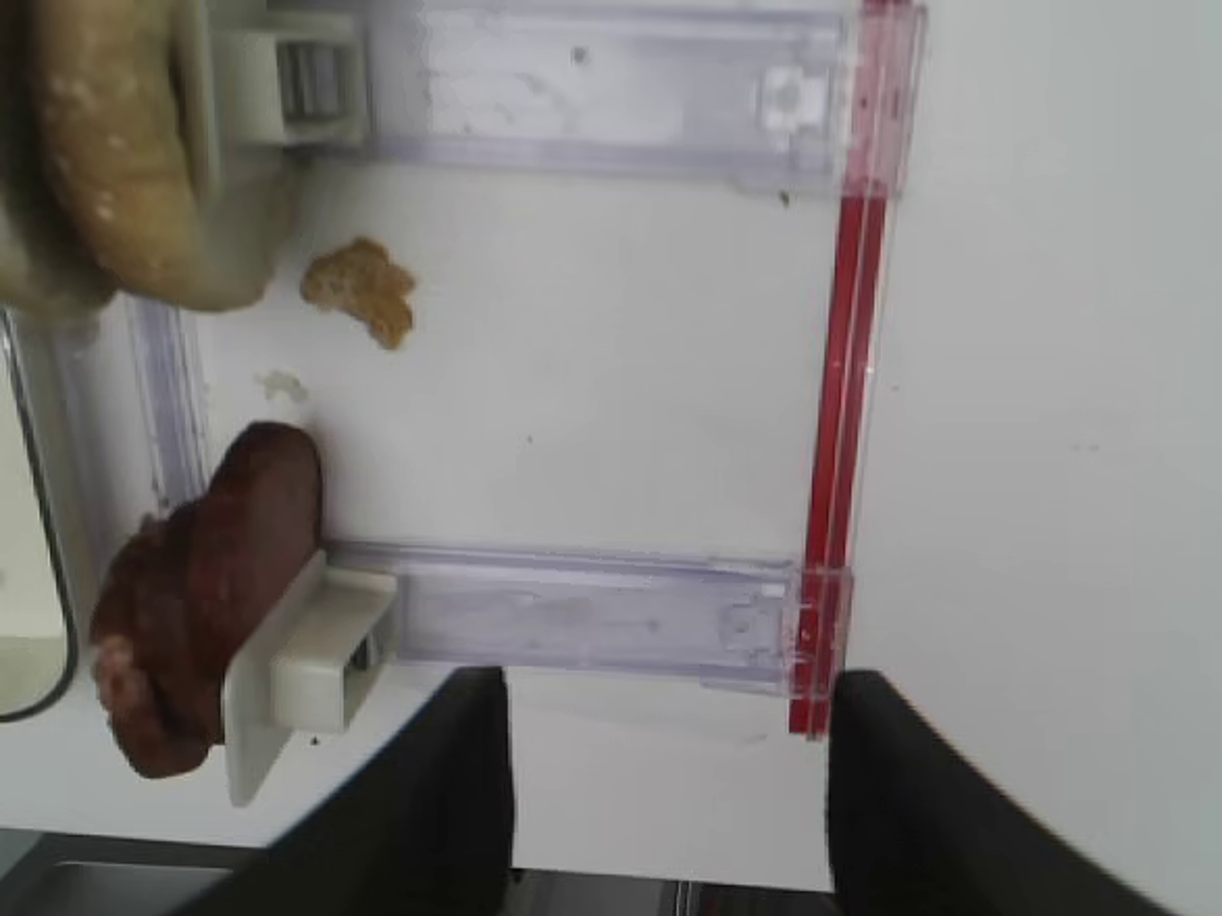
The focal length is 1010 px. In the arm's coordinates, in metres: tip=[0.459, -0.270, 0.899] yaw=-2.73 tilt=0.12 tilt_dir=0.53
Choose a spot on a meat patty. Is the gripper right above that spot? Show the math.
Meat patty: pixel (196, 581)
Going straight down, the gripper lands at: (735, 392)
Error right in the picture ≈ -0.107 m
Error up in the picture ≈ -0.028 m
Picture right, in the arm's axes = (cos(yaw), sin(yaw)) = (cos(-2.73), sin(-2.73)) = (-0.916, -0.400)
Picture up, in the arm's axes = (-sin(yaw), cos(yaw)) = (0.400, -0.916)
Move = error right × picture right + error up × picture up = -0.107 × (-0.916, -0.400) + (-0.028) × (0.400, -0.916) = (0.087, 0.068) m
Goal = tip + move = (0.459, -0.270) + (0.087, 0.068) = (0.546, -0.202) m
Distance to move = √(0.087² + 0.068²) = 0.110 m
Lined up (within 0.02 m)? 0.110 ≥ 0.02, so no
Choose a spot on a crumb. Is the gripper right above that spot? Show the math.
Crumb: pixel (359, 282)
Going straight down, the gripper lands at: (735, 392)
Error right in the picture ≈ -0.087 m
Error up in the picture ≈ 0.025 m
Picture right, in the arm's axes = (cos(yaw), sin(yaw)) = (cos(-2.73), sin(-2.73)) = (-0.916, -0.400)
Picture up, in the arm's axes = (-sin(yaw), cos(yaw)) = (0.400, -0.916)
Move = error right × picture right + error up × picture up = -0.087 × (-0.916, -0.400) + 0.025 × (0.400, -0.916) = (0.090, 0.012) m
Goal = tip + move = (0.459, -0.270) + (0.090, 0.012) = (0.549, -0.258) m
Distance to move = √(0.090² + 0.012²) = 0.091 m
Lined up (within 0.02 m)? 0.091 ≥ 0.02, so no
